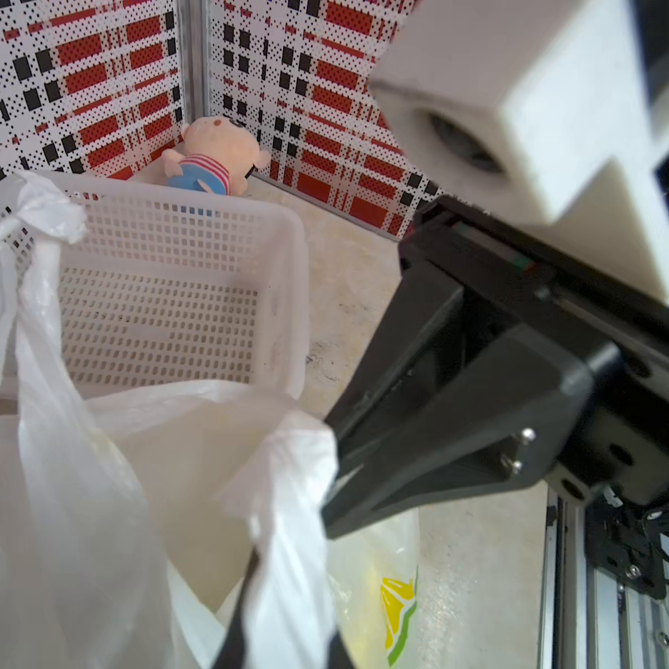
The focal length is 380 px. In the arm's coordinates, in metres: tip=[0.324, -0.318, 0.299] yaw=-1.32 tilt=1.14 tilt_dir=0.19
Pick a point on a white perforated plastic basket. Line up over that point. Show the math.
White perforated plastic basket: at (182, 289)
Where the gripper would land: (237, 617)
Error right in the picture ≈ -0.096 m
Error up in the picture ≈ 0.334 m
Picture right, in the arm's axes = (cos(yaw), sin(yaw)) = (cos(-1.32), sin(-1.32)) = (0.248, -0.969)
Picture up, in the arm's axes = (-sin(yaw), cos(yaw)) = (0.969, 0.248)
Move = error right × picture right + error up × picture up = -0.096 × (0.248, -0.969) + 0.334 × (0.969, 0.248) = (0.300, 0.176) m
New position = tip + move = (0.324, -0.318) + (0.300, 0.176) = (0.624, -0.142) m
Length of the move = √(0.300² + 0.176²) = 0.348 m
Lined up to begin with (within 0.02 m)? 0.348 ≥ 0.02, so no
